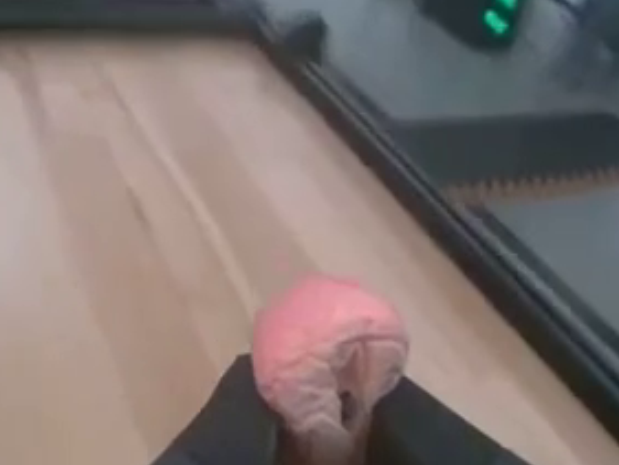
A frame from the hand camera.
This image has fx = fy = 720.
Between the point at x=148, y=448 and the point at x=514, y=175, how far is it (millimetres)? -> 2330 mm.
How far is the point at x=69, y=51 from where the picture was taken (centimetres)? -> 61.8 cm.
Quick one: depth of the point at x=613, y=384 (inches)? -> 16.3 in.
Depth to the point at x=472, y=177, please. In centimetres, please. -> 241.9 cm.
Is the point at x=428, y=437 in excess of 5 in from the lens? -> No.
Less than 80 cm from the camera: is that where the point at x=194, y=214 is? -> Yes.
